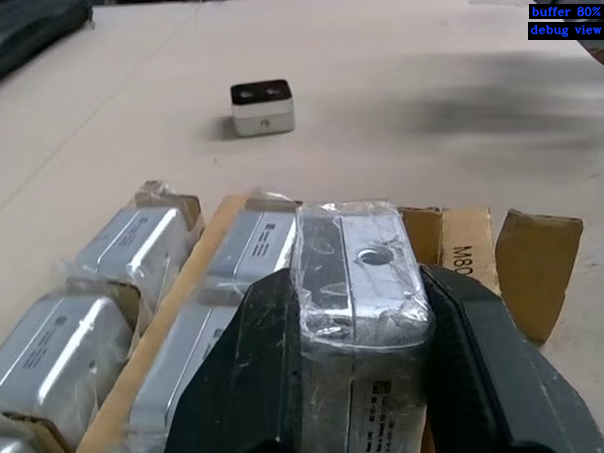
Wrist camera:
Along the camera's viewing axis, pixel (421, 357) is 7.9cm out.
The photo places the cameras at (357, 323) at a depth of 7.9cm.
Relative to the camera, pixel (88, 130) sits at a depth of 37.9cm.
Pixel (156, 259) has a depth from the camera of 17.6cm.
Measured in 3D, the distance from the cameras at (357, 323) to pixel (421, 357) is 1.1cm.
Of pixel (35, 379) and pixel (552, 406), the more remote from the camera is pixel (35, 379).
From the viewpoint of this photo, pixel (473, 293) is 8.2cm away.
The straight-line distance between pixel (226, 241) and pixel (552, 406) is 12.4cm.
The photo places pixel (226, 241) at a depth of 17.1cm.
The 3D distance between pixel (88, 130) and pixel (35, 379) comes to 28.7cm.
